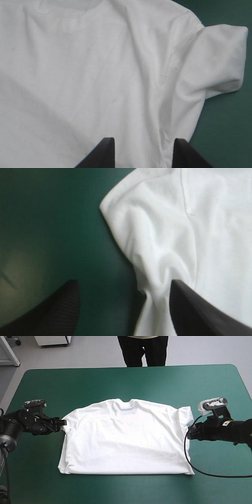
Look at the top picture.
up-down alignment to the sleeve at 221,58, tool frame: 2.0 centimetres up
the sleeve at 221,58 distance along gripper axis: 17.0 centimetres
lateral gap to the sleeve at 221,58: 9.8 centimetres right
